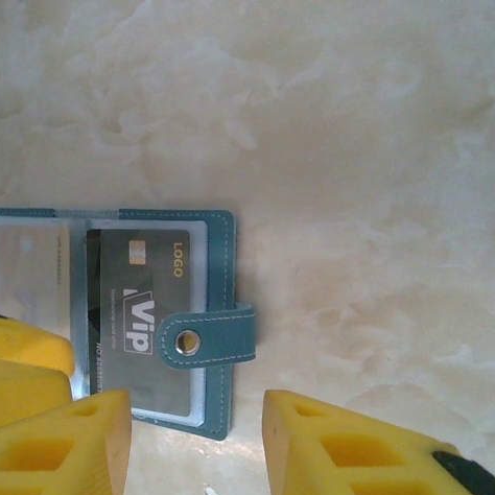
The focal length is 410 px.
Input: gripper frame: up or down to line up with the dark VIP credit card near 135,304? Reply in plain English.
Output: To aim directly at the dark VIP credit card near 135,304, the end effector must shift, in its own frame, down.
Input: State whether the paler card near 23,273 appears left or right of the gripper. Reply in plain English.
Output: To grasp the paler card near 23,273, the jaws have to slide left.
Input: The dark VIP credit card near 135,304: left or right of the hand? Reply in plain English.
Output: Aligning the TCP with the dark VIP credit card near 135,304 requires a shift to the left.
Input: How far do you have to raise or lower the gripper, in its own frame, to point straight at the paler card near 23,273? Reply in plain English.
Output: For the arm to point straight at the paler card near 23,273, its up/down shift in gripper coordinates is 3.2 cm down.
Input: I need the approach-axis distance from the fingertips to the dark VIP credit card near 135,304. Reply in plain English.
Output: Along the tool axis, the dark VIP credit card near 135,304 sits beyond the tool tip by 9.4 cm.
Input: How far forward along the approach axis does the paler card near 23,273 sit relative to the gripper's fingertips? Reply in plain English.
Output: Along where the gripper points, the separation between its tips and the paler card near 23,273 is 12.6 cm.
